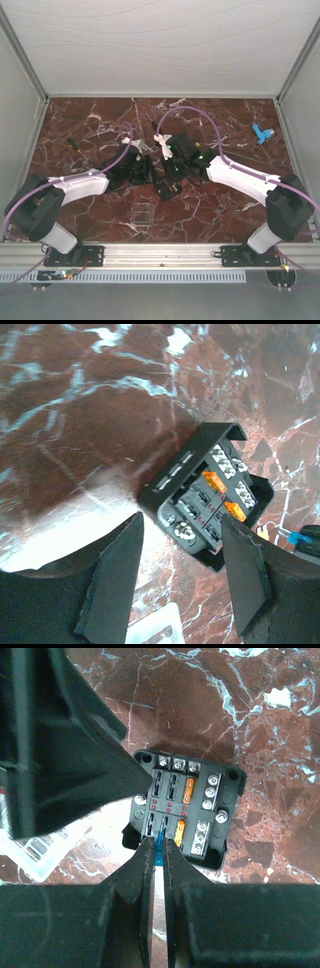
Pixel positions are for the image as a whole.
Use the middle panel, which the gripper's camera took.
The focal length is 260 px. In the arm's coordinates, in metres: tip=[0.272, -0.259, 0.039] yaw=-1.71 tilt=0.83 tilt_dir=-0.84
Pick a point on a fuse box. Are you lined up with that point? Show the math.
Fuse box: pixel (206, 494)
Spot straight below the gripper: (155, 506)
Gap right in the picture ~ 0.043 m
Gap up in the picture ~ -0.001 m
Picture right, in the arm's axes = (cos(yaw), sin(yaw)) = (cos(-1.71), sin(-1.71)) = (-0.139, -0.990)
Picture up, in the arm's axes = (-sin(yaw), cos(yaw)) = (0.990, -0.139)
Move = gap right * picture right + gap up * picture up = 0.043 * (-0.139, -0.990) + (-0.001) * (0.990, -0.139) = (-0.007, -0.042) m
New position = tip + move = (0.272, -0.259) + (-0.007, -0.042) = (0.265, -0.301) m
Length of the move = sqrt((-0.007)**2 + (-0.042)**2) = 0.043 m
Lined up (within 0.02 m)? 0.043 >= 0.02, so no
